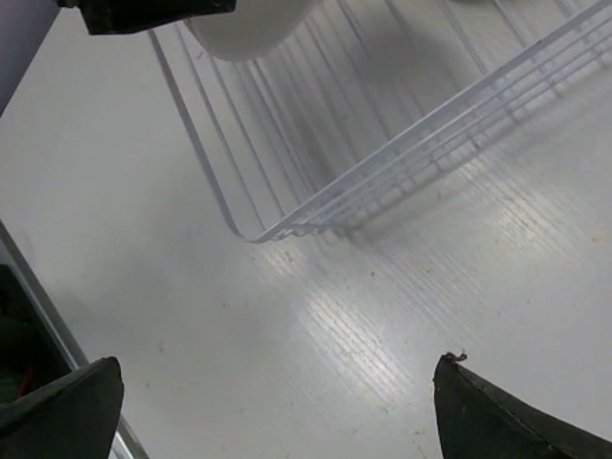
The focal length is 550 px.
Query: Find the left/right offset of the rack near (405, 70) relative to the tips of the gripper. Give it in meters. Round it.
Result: That's 0.09 m to the right.
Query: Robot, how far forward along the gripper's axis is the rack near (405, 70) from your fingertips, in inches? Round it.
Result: Estimated 13 in.
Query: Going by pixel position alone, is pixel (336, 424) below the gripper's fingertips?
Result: Yes.
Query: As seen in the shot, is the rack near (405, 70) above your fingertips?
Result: Yes.
